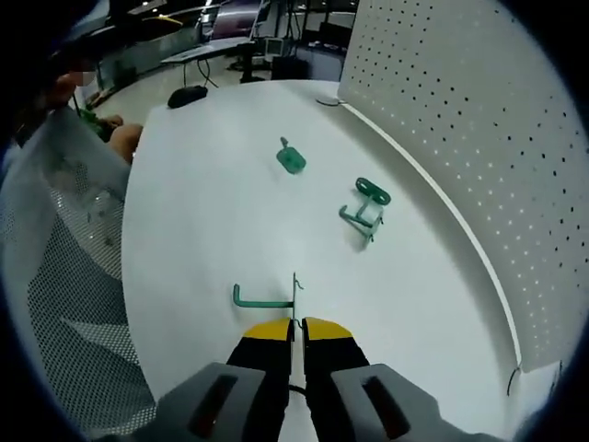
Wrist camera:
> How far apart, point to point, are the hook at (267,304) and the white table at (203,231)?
3.5 inches.
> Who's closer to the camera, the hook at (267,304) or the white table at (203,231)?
The hook.
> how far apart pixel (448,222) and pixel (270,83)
20.4 inches.
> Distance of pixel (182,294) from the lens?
5.2 inches.
